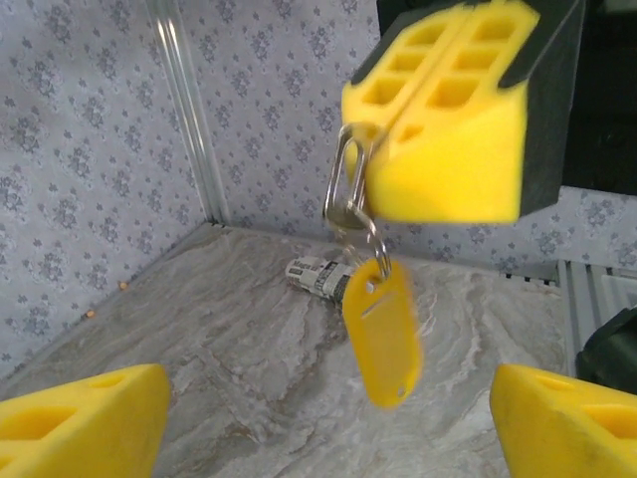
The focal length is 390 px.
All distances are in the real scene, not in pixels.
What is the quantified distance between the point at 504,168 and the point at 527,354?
515 mm

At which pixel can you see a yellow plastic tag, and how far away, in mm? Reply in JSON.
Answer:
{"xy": [380, 334], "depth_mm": 93}

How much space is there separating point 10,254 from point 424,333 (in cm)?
61.1

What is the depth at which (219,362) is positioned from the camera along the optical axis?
0.550 m

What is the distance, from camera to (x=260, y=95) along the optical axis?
2.453ft

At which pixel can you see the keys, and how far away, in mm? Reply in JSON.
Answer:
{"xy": [350, 189], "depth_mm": 90}

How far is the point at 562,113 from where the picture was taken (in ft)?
0.335

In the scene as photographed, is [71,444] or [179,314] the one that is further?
[179,314]

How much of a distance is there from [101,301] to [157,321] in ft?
0.504

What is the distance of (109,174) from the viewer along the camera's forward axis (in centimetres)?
68.8

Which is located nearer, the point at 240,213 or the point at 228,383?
the point at 228,383

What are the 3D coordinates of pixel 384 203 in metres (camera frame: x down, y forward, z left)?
(-0.008, 0.092, -0.014)

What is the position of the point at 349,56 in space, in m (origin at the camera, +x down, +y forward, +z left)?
(-0.304, 0.644, -0.044)

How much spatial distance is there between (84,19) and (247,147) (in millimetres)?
343

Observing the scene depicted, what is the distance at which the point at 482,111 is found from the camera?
0.273 feet

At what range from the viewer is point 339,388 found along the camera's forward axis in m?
0.497

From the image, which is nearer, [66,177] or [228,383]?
[228,383]

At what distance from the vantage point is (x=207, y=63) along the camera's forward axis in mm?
754

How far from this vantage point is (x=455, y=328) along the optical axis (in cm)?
56.8
